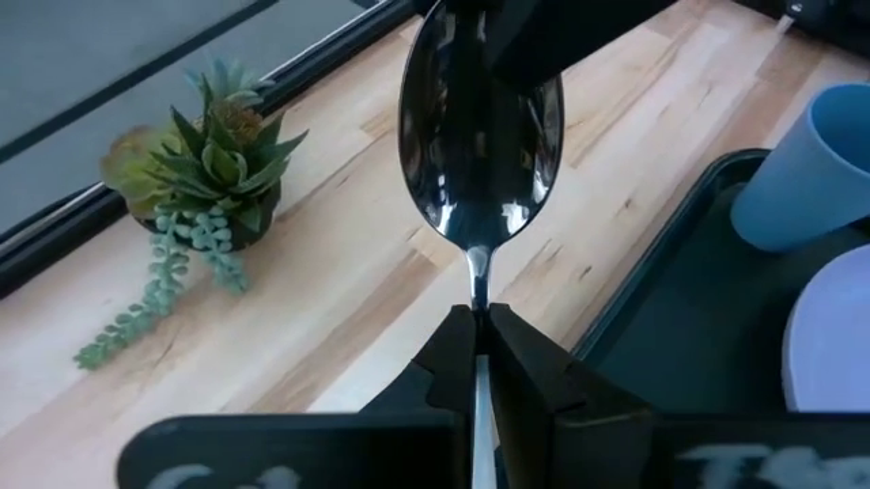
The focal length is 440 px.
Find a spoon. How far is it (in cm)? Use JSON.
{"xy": [481, 133], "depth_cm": 8.9}
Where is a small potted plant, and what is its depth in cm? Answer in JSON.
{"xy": [195, 171], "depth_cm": 26.5}
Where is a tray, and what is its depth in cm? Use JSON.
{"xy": [681, 341], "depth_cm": 30.9}
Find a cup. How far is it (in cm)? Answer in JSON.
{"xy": [805, 196], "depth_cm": 28.6}
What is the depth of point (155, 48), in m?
1.72
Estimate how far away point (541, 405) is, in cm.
6.3
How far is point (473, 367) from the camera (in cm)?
7.3
